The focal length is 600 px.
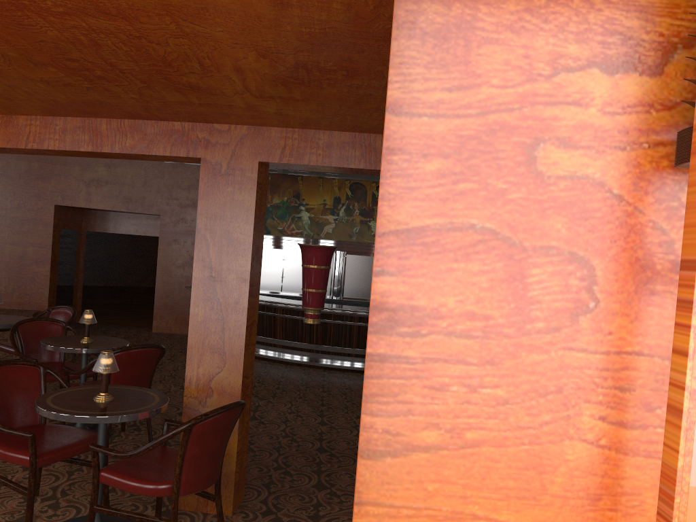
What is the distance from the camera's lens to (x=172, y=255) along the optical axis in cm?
1258

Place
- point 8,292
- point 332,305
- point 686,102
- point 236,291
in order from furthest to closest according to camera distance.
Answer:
1. point 8,292
2. point 332,305
3. point 236,291
4. point 686,102

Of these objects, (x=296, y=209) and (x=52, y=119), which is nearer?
(x=52, y=119)

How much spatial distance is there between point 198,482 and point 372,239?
33.9 feet

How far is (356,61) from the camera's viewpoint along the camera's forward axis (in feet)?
7.00

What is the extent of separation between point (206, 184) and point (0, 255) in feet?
32.2

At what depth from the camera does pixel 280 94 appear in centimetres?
267

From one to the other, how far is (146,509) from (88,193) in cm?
969

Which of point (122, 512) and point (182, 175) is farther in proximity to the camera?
point (182, 175)

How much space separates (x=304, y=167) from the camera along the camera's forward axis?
3541 millimetres

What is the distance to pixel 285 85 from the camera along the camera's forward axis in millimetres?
2531

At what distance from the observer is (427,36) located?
926 millimetres

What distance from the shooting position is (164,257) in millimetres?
12574

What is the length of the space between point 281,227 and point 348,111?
1012 centimetres

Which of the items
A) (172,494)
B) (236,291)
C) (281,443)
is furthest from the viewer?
(281,443)

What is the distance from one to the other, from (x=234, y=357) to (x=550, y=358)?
2.74 metres

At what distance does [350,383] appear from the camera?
919 cm

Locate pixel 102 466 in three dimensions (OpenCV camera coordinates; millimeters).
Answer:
(-1267, 1017, 3107)

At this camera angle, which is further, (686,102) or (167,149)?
(167,149)

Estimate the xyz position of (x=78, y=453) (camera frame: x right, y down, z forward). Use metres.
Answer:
(-1.43, 0.97, 3.20)

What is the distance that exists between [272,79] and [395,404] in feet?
6.05

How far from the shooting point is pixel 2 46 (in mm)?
2291

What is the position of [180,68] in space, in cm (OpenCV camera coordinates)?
(-67, -80, 239)
